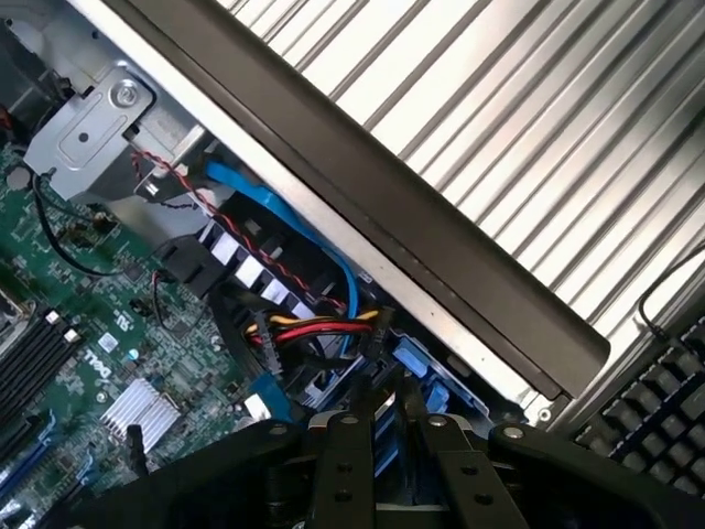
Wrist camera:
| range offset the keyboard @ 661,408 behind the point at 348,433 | 0.209 m |
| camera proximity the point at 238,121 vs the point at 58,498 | the point at 238,121 |
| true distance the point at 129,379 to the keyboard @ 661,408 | 0.400 m |
